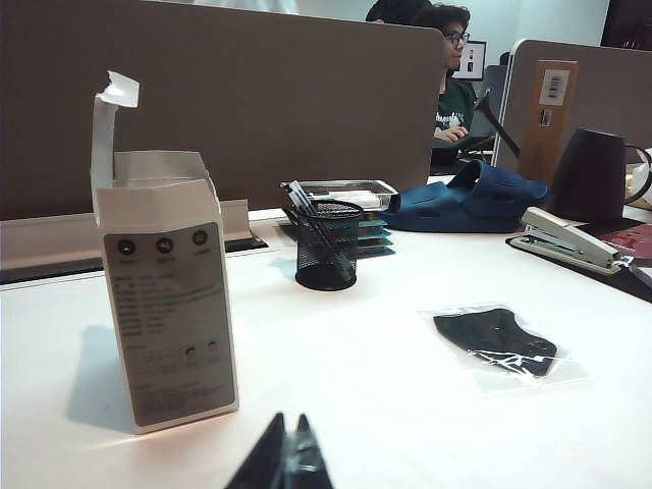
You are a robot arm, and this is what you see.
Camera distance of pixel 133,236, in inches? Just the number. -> 11.5
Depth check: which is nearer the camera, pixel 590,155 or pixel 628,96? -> pixel 590,155
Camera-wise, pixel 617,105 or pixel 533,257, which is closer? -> pixel 533,257
